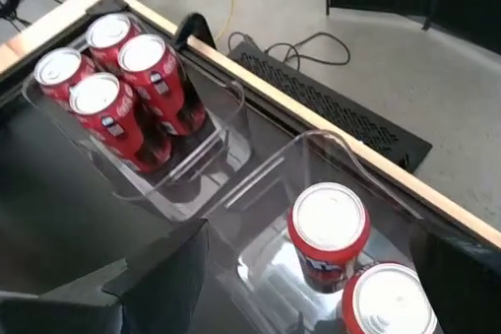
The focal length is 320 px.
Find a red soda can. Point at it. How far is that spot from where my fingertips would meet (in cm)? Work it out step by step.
Where the fingertips would meet: pixel (310, 234), depth ≈ 10.9 cm
Red soda can: pixel (104, 102), depth ≈ 32.7 cm
Forward = object depth − fingertip depth = 32.7 − 10.9 = 21.8 cm
Right of the fingertips ≈ -19.1 cm
Down from the fingertips ≈ -9.7 cm
Straight-line distance = √(forward² + right² + down²) = √(21.8² + (-19.1)² + (-9.7)²) = 30.6 cm
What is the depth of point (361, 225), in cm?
23.9
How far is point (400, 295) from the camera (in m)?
0.212
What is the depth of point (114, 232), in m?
0.406
